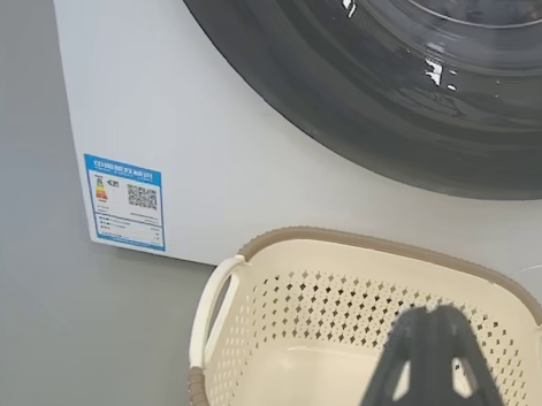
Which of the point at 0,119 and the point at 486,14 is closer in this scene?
the point at 486,14

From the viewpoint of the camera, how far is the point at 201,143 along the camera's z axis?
1.693ft

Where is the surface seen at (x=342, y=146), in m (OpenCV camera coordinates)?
(0.054, -0.043, 0.442)

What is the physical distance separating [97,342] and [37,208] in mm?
190

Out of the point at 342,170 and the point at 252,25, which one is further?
the point at 342,170

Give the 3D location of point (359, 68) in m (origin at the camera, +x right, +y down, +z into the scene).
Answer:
(0.062, -0.095, 0.407)

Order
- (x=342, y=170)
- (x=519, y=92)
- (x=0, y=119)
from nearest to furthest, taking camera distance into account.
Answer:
(x=519, y=92), (x=342, y=170), (x=0, y=119)

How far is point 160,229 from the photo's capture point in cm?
60.1

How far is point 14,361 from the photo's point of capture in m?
0.556

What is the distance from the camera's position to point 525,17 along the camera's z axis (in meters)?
0.403

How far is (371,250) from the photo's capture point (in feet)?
1.696

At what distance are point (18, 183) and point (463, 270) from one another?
49.6cm

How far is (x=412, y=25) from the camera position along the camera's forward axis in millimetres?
416

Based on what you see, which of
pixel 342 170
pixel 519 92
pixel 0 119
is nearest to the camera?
pixel 519 92

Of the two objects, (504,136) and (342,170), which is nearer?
(504,136)

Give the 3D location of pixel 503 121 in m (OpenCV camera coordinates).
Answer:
(0.170, -0.062, 0.399)

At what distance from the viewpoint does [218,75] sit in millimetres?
467

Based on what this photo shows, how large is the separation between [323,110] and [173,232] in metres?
0.239

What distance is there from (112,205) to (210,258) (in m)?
0.102

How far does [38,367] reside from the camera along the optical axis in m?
0.553

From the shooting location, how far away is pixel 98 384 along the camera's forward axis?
0.543m

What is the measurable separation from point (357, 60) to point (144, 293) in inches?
13.35

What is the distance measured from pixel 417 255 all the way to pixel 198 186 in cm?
20.7
